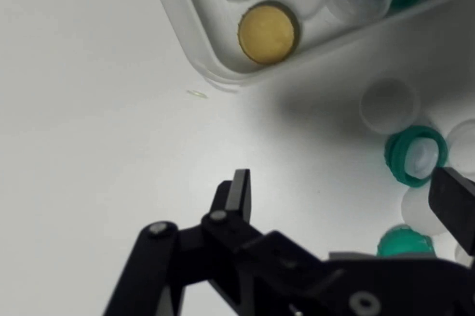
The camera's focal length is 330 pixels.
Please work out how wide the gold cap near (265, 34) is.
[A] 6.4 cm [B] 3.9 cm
[B]

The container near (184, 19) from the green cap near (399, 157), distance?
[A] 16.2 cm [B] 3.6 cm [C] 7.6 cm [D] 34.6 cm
[A]

